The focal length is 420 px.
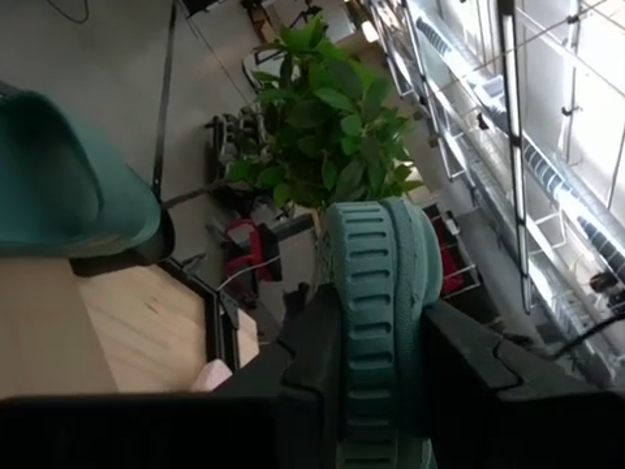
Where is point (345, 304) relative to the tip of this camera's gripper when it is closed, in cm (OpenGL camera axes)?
(-1.0, 0.5, 1.9)

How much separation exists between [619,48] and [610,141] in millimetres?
731

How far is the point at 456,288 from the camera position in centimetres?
451.4

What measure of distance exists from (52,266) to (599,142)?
401.8cm

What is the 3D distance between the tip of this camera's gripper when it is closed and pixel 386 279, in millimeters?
21

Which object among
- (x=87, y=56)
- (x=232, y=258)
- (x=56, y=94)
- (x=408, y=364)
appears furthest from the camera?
(x=232, y=258)

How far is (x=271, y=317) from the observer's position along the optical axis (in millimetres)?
3005

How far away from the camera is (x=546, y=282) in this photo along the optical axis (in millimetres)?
4443

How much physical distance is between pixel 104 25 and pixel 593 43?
11.290 ft

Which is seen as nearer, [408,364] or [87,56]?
[408,364]

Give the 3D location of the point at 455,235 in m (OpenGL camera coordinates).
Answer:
(1.621, -0.008, -4.694)

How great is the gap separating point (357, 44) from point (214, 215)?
340.0 centimetres

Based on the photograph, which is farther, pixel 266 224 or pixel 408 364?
pixel 266 224

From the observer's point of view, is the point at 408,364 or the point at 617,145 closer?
the point at 408,364

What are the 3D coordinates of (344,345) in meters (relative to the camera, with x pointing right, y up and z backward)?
(0.007, -0.023, -0.086)

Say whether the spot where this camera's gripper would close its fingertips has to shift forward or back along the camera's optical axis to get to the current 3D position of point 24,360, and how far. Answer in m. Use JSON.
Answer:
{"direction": "forward", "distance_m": 0.147}

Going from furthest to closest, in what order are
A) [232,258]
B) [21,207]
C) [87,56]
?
[232,258]
[87,56]
[21,207]

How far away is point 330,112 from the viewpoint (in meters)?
0.40

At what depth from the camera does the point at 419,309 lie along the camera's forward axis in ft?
0.29

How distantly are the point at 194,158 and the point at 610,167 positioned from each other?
3.33 m

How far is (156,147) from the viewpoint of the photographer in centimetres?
280.0

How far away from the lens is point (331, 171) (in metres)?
0.41

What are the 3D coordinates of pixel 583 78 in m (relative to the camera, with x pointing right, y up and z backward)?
(2.165, 1.242, -3.214)

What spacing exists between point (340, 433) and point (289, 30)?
47.0 centimetres

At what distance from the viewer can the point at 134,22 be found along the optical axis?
325.4 centimetres

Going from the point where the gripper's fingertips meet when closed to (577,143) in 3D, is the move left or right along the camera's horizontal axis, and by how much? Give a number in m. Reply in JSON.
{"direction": "right", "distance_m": 2.344}

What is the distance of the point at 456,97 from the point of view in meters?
5.08
